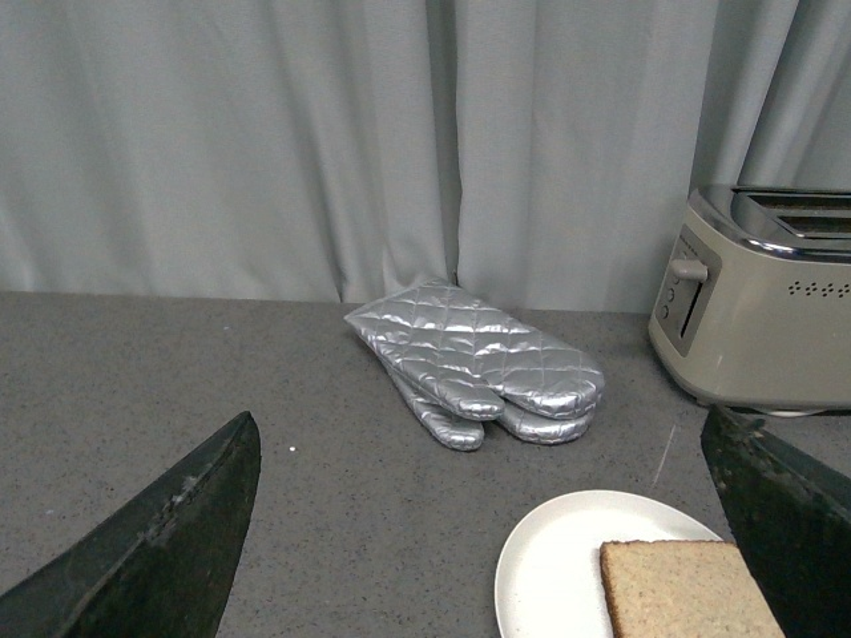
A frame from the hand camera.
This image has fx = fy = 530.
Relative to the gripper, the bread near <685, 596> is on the right.
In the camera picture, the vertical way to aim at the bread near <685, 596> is down.
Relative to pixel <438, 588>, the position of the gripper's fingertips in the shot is higher.
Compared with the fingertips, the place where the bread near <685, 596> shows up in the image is lower.
